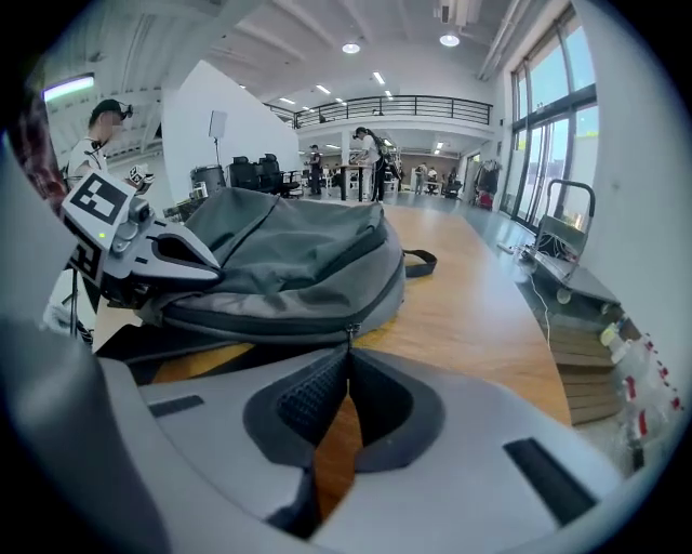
* **point x=490, y=182 camera distance:** 3.440 meters
* **point x=252, y=171 / point x=230, y=285 distance:** 3.711 meters
* **distance from camera to point x=217, y=276:** 0.160 meters
* **which farther point x=493, y=194 or point x=291, y=325:** Point x=493, y=194
* **point x=490, y=182 → point x=247, y=278 length:** 5.822 meters
* **greater camera distance (point x=252, y=171, point x=247, y=278):** Point x=252, y=171
